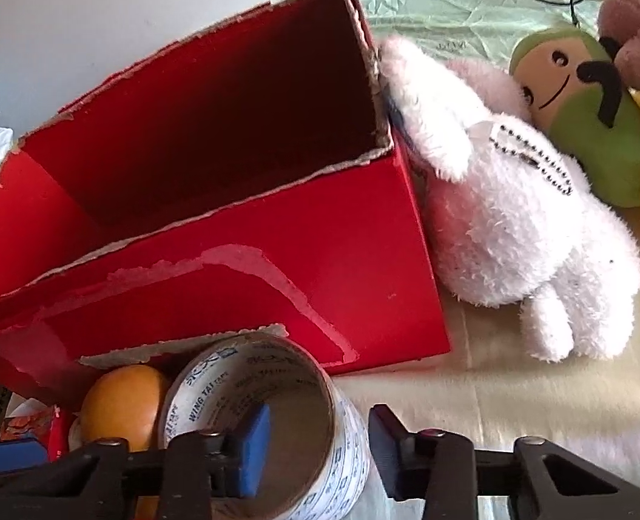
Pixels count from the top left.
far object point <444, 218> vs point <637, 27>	point <637, 27>
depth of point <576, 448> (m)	0.164
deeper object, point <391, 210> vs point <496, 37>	point <496, 37>
